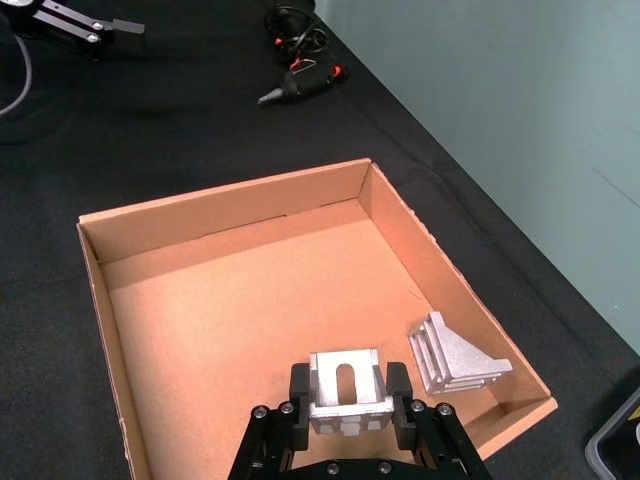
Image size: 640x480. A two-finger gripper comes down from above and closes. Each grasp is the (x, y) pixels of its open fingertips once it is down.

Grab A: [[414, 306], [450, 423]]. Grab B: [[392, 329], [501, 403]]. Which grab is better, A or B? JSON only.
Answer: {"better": "A", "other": "blocked"}

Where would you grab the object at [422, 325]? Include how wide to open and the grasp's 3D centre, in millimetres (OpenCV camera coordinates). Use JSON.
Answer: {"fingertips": [[407, 310], [474, 417]], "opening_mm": 73, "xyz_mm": [74, 75, 244]}

